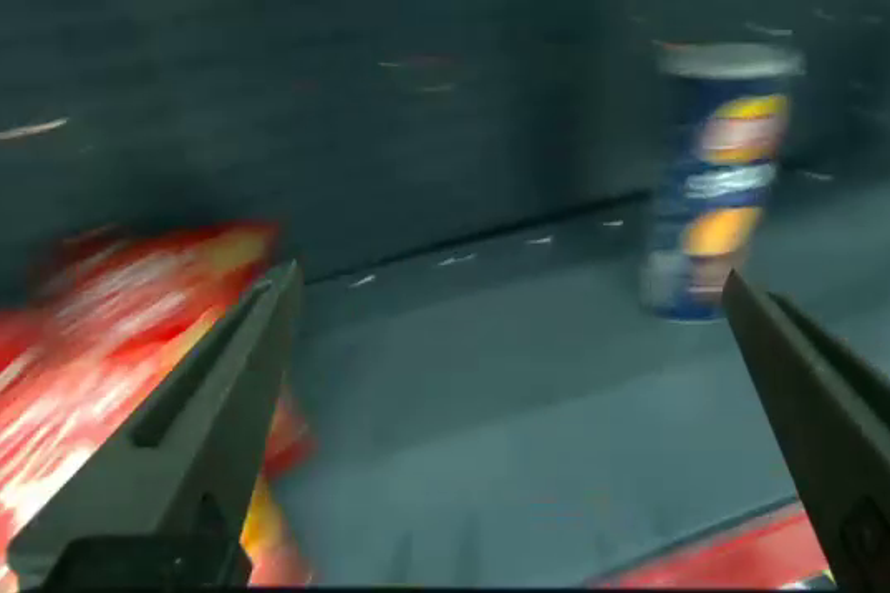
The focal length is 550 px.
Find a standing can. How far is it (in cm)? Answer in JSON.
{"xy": [718, 183], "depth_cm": 37.9}
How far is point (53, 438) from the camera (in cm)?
30.7
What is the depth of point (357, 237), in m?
0.455
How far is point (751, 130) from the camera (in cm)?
35.8
